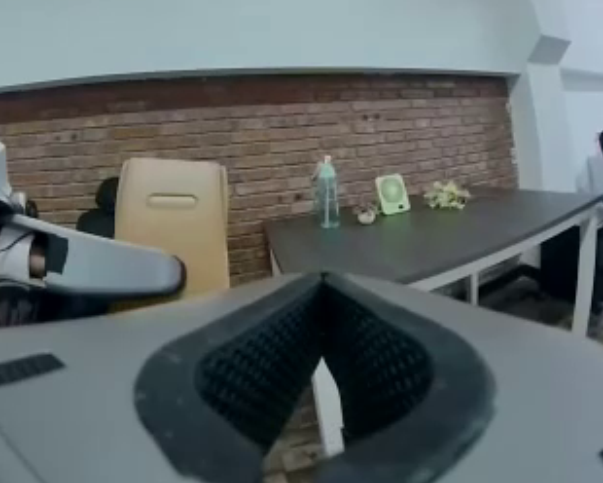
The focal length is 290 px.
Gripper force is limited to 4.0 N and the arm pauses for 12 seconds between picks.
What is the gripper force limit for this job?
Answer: 4.0 N
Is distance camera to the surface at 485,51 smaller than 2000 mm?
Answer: Yes
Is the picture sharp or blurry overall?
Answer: Blurry
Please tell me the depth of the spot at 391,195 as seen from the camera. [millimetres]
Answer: 1207 mm
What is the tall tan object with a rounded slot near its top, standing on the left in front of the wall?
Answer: A chair backrest
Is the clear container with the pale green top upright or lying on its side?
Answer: Upright
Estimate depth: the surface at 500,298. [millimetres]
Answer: 1712 mm
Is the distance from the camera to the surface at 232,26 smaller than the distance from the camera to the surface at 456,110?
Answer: Yes
